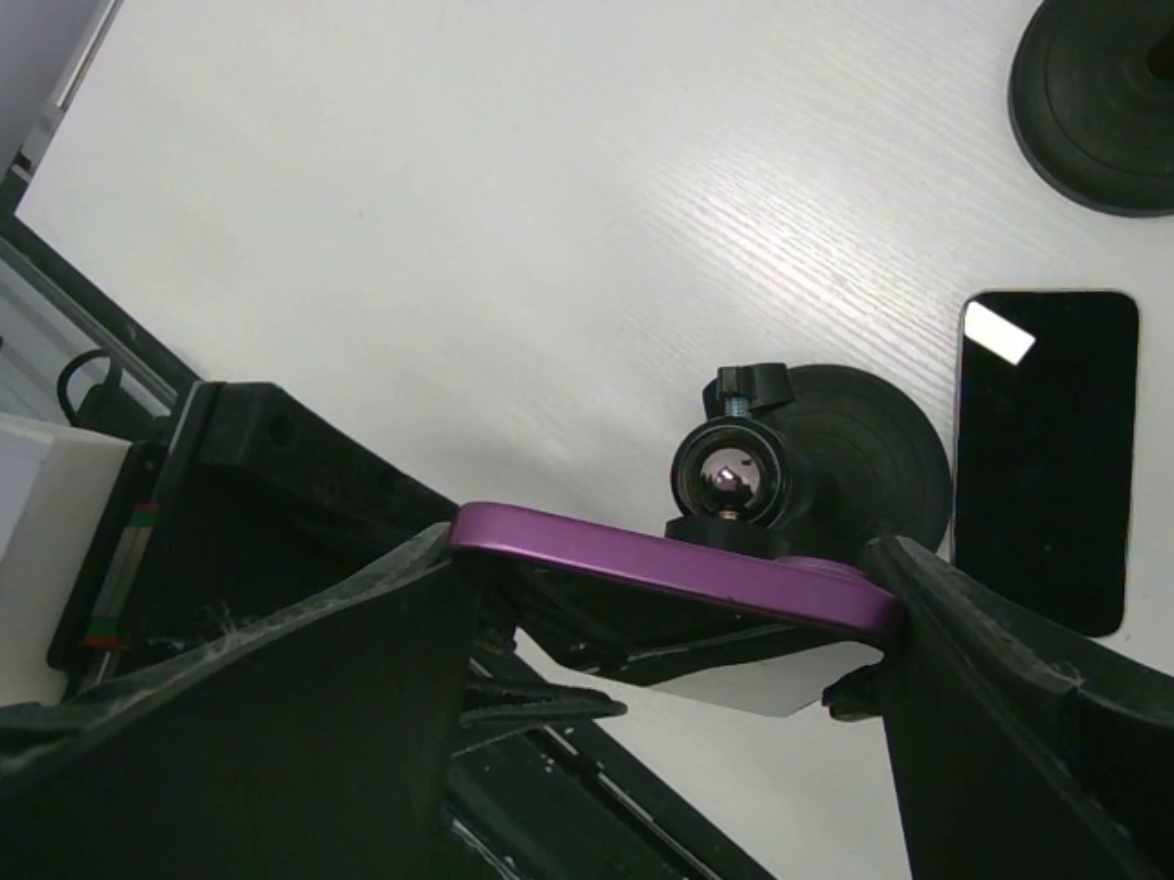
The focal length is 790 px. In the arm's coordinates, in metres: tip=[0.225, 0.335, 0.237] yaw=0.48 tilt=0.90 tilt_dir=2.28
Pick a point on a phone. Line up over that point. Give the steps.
Phone: at (1046, 362)
Going straight down, the gripper lands at: (674, 533)
Gap right in the image ≈ 0.098 m
Gap up in the image ≈ 0.050 m
Image right, in the arm's axes = (cos(yaw), sin(yaw)) = (cos(0.48), sin(0.48)) = (0.887, 0.462)
Image up, in the arm's axes = (-sin(yaw), cos(yaw)) = (-0.462, 0.887)
Move = gap right × image right + gap up × image up = 0.098 × (0.887, 0.462) + 0.050 × (-0.462, 0.887) = (0.064, 0.090) m
Target = tip + move = (0.225, 0.335) + (0.064, 0.090) = (0.289, 0.425) m
Length of the move = √(0.064² + 0.090²) = 0.110 m
Lined up already (within 0.02 m)? 0.110 ≥ 0.02, so no
